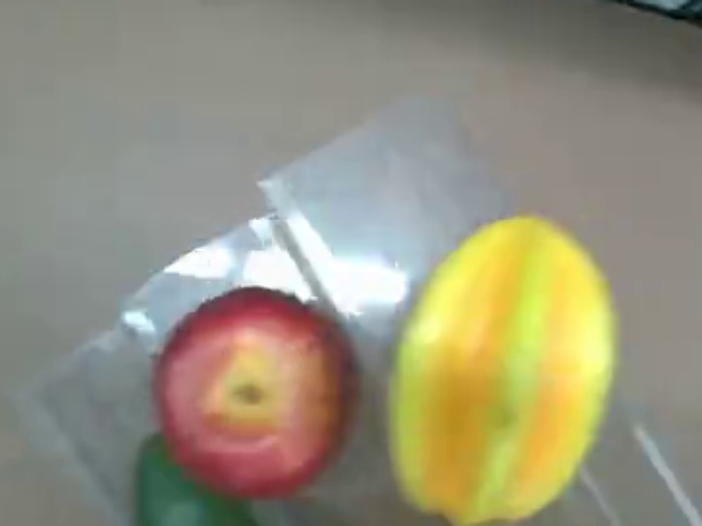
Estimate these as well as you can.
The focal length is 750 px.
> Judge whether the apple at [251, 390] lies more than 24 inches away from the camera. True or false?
false
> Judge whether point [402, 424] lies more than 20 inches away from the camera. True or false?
false
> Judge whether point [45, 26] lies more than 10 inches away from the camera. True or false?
true
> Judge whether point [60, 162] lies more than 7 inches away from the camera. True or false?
true
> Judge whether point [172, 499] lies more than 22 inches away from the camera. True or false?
false
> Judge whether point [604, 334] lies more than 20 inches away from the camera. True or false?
false
